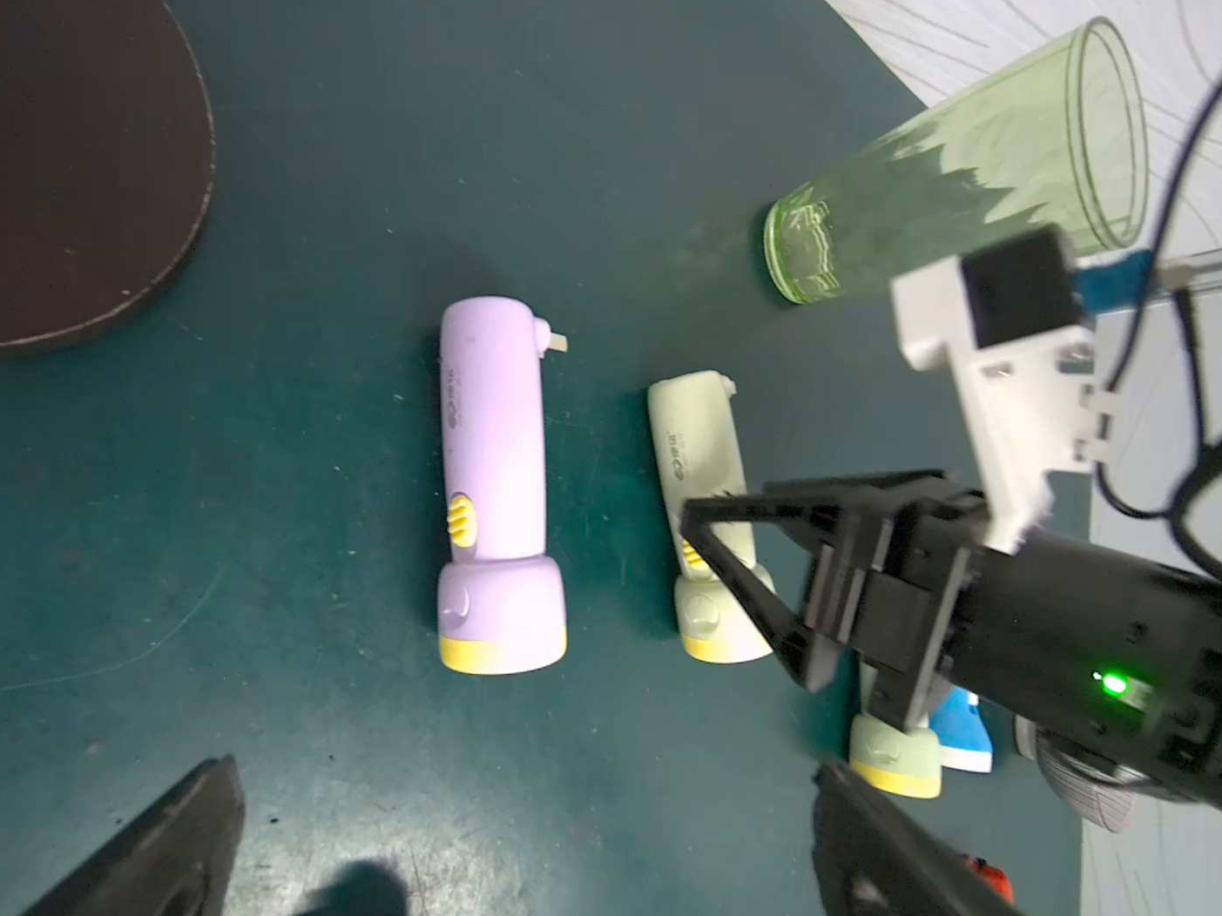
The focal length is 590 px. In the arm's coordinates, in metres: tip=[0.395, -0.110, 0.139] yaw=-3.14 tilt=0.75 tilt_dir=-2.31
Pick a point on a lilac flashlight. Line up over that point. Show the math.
Lilac flashlight: at (497, 478)
Spot straight below the gripper: (332, 644)
Error right in the image ≈ 0.046 m
Error up in the image ≈ 0.054 m
Image right, in the arm's axes = (cos(yaw), sin(yaw)) = (cos(-3.14), sin(-3.14)) = (-1.000, -0.002)
Image up, in the arm's axes = (-sin(yaw), cos(yaw)) = (0.002, -1.000)
Move = error right * image right + error up * image up = 0.046 * (-1.000, -0.002) + 0.054 * (0.002, -1.000) = (-0.046, -0.054) m
Goal = tip + move = (0.395, -0.110) + (-0.046, -0.054) = (0.349, -0.164) m
Length of the move = sqrt((-0.046)^2 + (-0.054)^2) = 0.071 m
Lined up before moving (within 0.02 m)? 0.071 >= 0.02, so no
